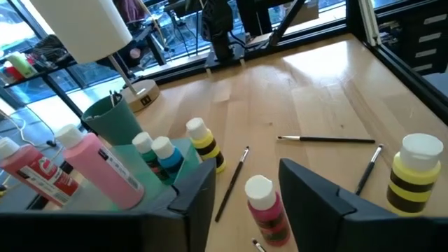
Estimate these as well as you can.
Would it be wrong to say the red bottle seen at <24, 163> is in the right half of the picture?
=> yes
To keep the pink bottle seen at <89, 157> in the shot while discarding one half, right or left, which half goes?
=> right
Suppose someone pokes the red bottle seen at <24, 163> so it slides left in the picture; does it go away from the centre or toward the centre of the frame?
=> away from the centre
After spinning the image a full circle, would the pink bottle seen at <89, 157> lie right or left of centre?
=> left
